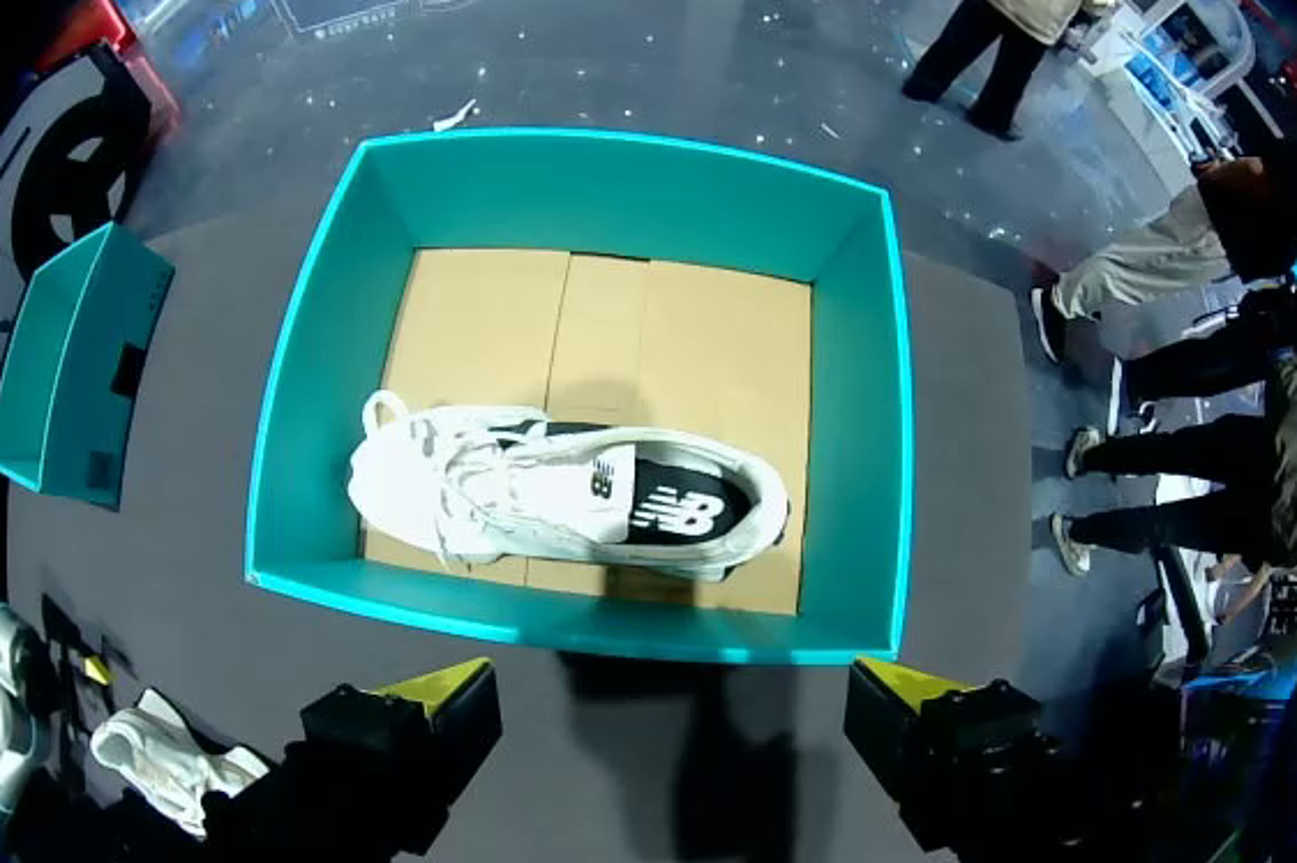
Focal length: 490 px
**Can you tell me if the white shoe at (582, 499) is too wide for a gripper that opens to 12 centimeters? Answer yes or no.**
no

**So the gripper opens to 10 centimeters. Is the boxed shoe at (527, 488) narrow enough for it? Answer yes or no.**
yes

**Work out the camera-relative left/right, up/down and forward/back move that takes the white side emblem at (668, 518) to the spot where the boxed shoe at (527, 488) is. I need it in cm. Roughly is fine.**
8 centimeters to the left; 2 centimeters up; 5 centimeters back

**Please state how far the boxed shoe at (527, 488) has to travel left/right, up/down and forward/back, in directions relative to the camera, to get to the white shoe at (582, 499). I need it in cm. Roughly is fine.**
3 centimeters to the right; 1 centimeter down; 0 centimeters back

